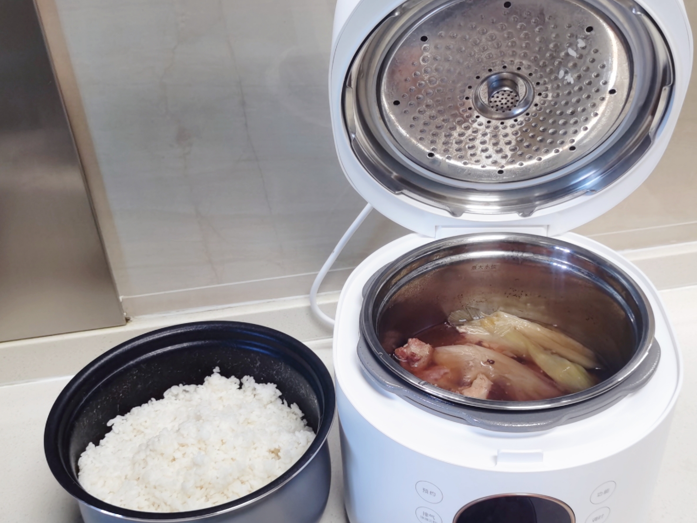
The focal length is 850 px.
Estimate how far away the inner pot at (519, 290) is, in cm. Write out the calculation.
Edge pixels: (359, 332), (655, 332)
Physical size ≈ 23.9 cm
Apparent size = 655 − 359 = 296 px
Distance = focal length × physical size ÷ apparent size = 850 × 23.9 ÷ 296 = 68.6 cm
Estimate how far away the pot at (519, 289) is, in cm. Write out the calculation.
Edge pixels: (358, 344), (658, 344)
Physical size ≈ 24.2 cm
Apparent size = 658 − 358 = 300 px
Distance = focal length × physical size ÷ apparent size = 850 × 24.2 ÷ 300 = 68.6 cm
